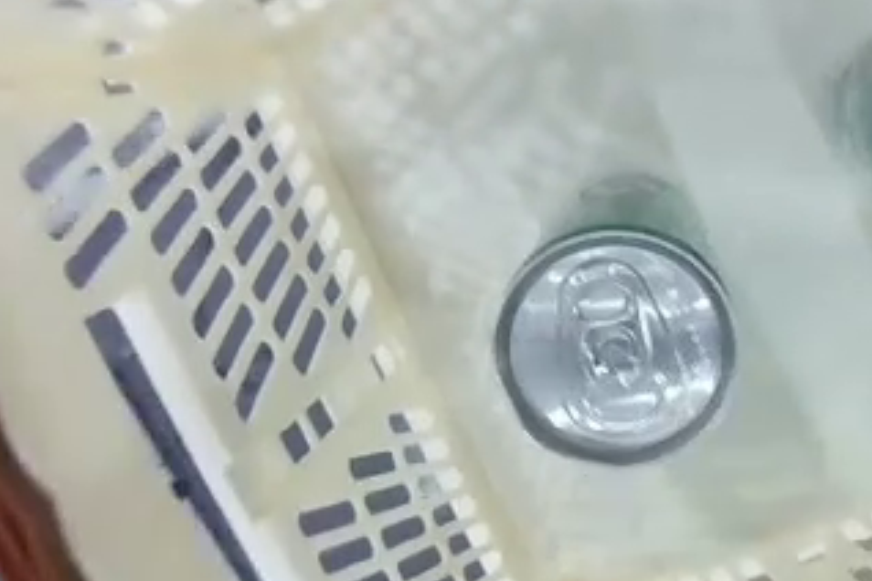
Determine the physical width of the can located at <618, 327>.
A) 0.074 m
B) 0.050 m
B)
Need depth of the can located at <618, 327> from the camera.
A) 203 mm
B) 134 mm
A)
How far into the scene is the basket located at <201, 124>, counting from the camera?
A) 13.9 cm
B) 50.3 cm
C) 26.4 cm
C)
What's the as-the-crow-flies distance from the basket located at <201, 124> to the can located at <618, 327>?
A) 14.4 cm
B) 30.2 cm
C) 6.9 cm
A)
